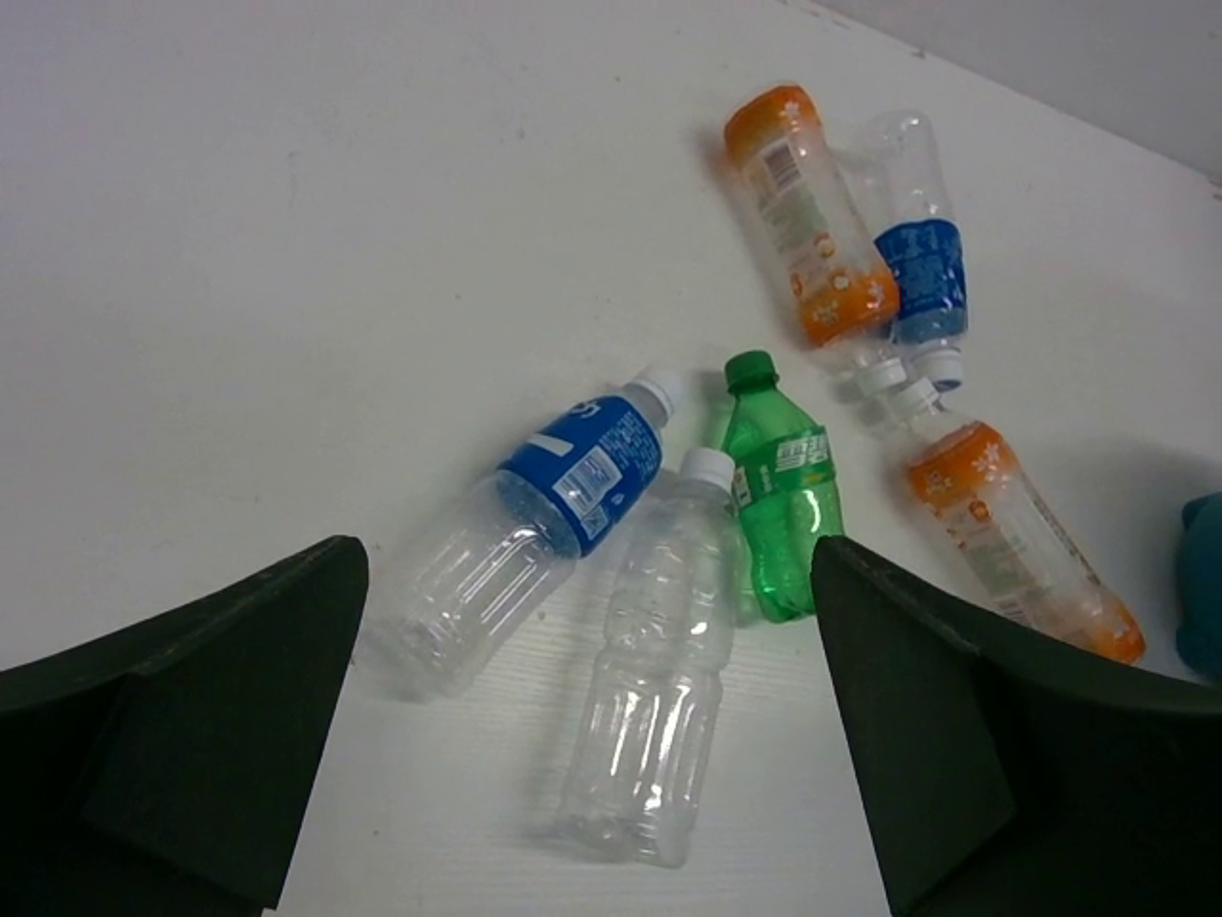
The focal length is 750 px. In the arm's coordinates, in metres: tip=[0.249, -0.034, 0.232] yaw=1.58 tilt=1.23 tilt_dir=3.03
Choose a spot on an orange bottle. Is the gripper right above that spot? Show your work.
Orange bottle: at (961, 469)
Spot straight below the gripper: (438, 650)
Error right in the picture ≈ 0.303 m
Error up in the picture ≈ 0.115 m
Picture right, in the arm's axes = (cos(yaw), sin(yaw)) = (cos(1.58), sin(1.58)) = (-0.009, 1.000)
Picture up, in the arm's axes = (-sin(yaw), cos(yaw)) = (-1.000, -0.009)
Move = error right × picture right + error up × picture up = 0.303 × (-0.009, 1.000) + 0.115 × (-1.000, -0.009) = (-0.118, 0.302) m
Goal = tip + move = (0.249, -0.034) + (-0.118, 0.302) = (0.131, 0.268) m
Length of the move = √((-0.118)² + 0.302²) = 0.324 m
Lined up (within 0.02 m)? 0.324 ≥ 0.02, so no
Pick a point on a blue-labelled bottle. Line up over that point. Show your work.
Blue-labelled bottle: at (447, 600)
Spot straight below the gripper: (438, 650)
Error right in the picture ≈ 0.002 m
Error up in the picture ≈ 0.024 m
Picture right, in the arm's axes = (cos(yaw), sin(yaw)) = (cos(1.58), sin(1.58)) = (-0.009, 1.000)
Picture up, in the arm's axes = (-sin(yaw), cos(yaw)) = (-1.000, -0.009)
Move = error right × picture right + error up × picture up = 0.002 × (-0.009, 1.000) + 0.024 × (-1.000, -0.009) = (-0.024, 0.002) m
Goal = tip + move = (0.249, -0.034) + (-0.024, 0.002) = (0.225, -0.032) m
Length of the move = √((-0.024)² + 0.002²) = 0.024 m
Already lined up (within 0.02 m)? 0.024 ≥ 0.02, so no
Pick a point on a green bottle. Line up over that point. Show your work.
Green bottle: at (787, 495)
Spot straight below the gripper: (438, 650)
Error right in the picture ≈ 0.176 m
Error up in the picture ≈ 0.084 m
Picture right, in the arm's axes = (cos(yaw), sin(yaw)) = (cos(1.58), sin(1.58)) = (-0.009, 1.000)
Picture up, in the arm's axes = (-sin(yaw), cos(yaw)) = (-1.000, -0.009)
Move = error right × picture right + error up × picture up = 0.176 × (-0.009, 1.000) + 0.084 × (-1.000, -0.009) = (-0.086, 0.175) m
Goal = tip + move = (0.249, -0.034) + (-0.086, 0.175) = (0.163, 0.141) m
Length of the move = √((-0.086)² + 0.175²) = 0.195 m
Already lined up (within 0.02 m)? 0.195 ≥ 0.02, so no
